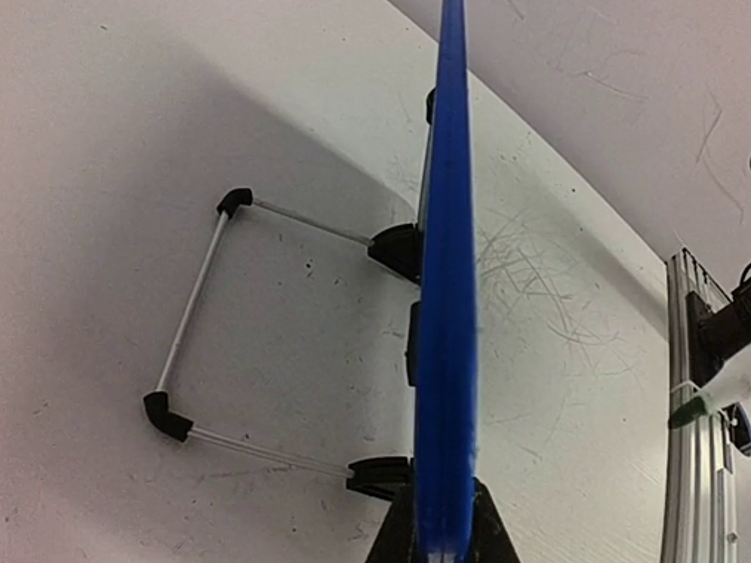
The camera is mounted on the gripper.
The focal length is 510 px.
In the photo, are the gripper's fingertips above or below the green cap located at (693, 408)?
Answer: below
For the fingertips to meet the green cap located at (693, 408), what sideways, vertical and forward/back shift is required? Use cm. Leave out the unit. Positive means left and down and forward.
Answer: [-4.0, -3.1, -0.8]
